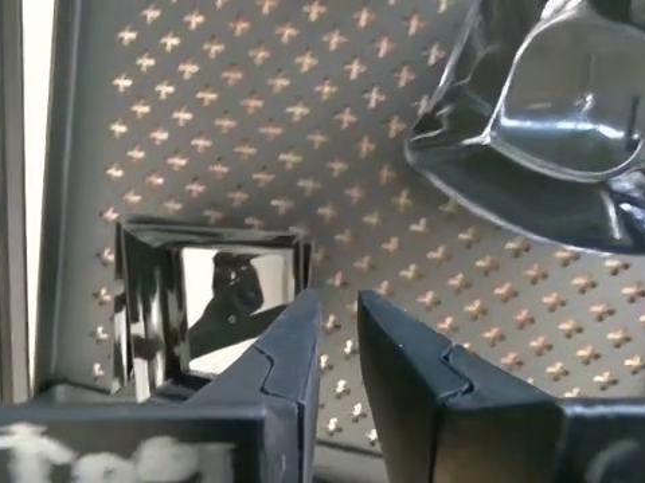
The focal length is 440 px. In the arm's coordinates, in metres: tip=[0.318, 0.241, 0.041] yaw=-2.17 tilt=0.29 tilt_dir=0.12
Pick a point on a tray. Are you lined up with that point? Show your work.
Tray: at (237, 105)
Where the gripper would land: (361, 275)
Error right in the picture ≈ -0.044 m
Error up in the picture ≈ 0.059 m
Picture right, in the arm's axes = (cos(yaw), sin(yaw)) = (cos(-2.17), sin(-2.17)) = (-0.564, -0.826)
Picture up, in the arm's axes = (-sin(yaw), cos(yaw)) = (0.826, -0.564)
Move = error right · picture right + error up · picture up = -0.044 · (-0.564, -0.826) + 0.059 · (0.826, -0.564) = (0.074, 0.003) m
Goal = tip + move = (0.318, 0.241) + (0.074, 0.003) = (0.392, 0.244) m
Distance to move = √(0.074² + 0.003²) = 0.074 m
Lined up (within 0.02 m)? 0.074 ≥ 0.02, so no
